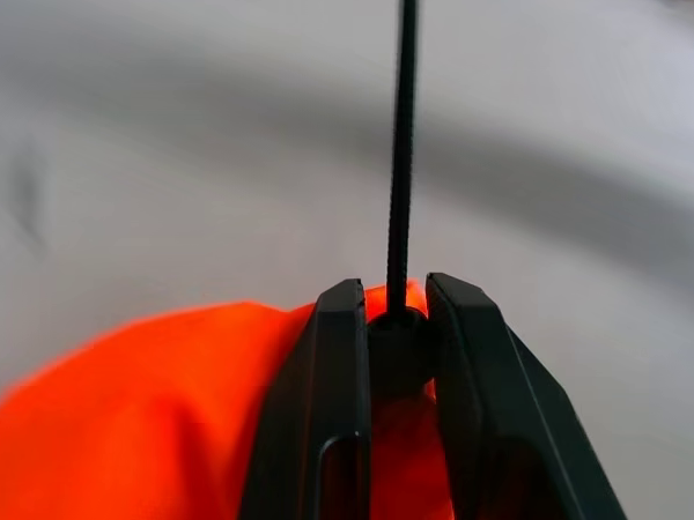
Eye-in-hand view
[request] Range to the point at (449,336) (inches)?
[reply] 3.0 inches
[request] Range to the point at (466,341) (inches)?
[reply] 2.7 inches
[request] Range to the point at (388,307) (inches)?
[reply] 3.7 inches
